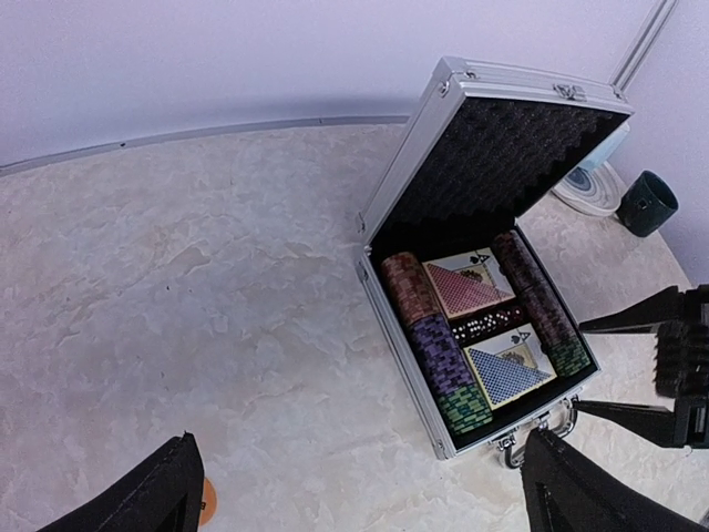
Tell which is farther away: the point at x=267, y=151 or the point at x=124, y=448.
The point at x=267, y=151

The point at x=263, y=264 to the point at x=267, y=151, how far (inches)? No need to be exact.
About 7in

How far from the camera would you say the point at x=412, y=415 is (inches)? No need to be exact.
About 13in

